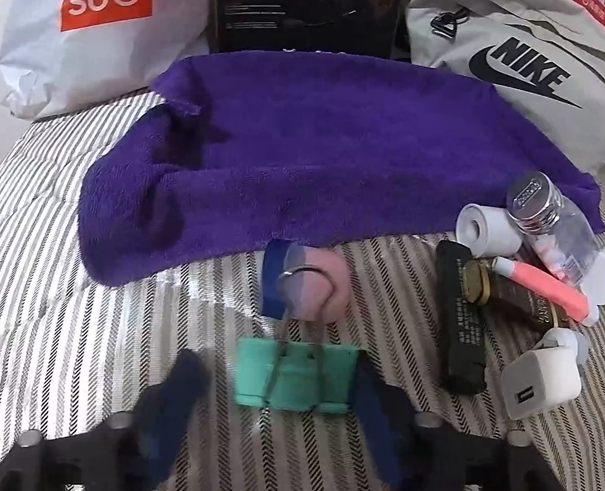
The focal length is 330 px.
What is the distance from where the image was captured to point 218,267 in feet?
0.492

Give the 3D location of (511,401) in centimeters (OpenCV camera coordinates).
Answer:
(9.5, 6.6, 11.1)

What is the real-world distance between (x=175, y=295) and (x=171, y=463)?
0.083 metres

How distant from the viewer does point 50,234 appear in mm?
155

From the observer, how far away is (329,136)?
0.228 meters

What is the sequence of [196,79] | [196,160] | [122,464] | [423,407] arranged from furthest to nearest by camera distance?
[196,79] → [196,160] → [423,407] → [122,464]

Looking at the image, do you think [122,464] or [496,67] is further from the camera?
[496,67]

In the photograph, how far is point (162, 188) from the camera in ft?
0.425

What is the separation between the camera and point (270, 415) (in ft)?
0.353

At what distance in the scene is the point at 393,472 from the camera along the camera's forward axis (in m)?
0.062

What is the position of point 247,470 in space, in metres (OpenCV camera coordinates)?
(-0.018, 0.078, 0.093)

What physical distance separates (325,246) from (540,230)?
0.116 metres

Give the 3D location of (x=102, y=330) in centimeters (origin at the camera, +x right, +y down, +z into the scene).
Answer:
(-8.8, 3.6, 12.1)

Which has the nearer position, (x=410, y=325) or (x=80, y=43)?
(x=410, y=325)

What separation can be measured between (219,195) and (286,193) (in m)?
0.029

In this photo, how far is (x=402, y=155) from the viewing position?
8.77 inches

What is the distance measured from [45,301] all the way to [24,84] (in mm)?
265

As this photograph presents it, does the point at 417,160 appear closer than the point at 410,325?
No

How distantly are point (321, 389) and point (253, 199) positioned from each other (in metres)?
0.084

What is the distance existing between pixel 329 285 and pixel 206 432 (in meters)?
0.074

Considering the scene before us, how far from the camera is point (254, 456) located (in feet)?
0.316

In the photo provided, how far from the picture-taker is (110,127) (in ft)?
0.784

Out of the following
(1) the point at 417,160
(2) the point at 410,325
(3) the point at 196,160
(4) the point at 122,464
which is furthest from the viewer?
(1) the point at 417,160
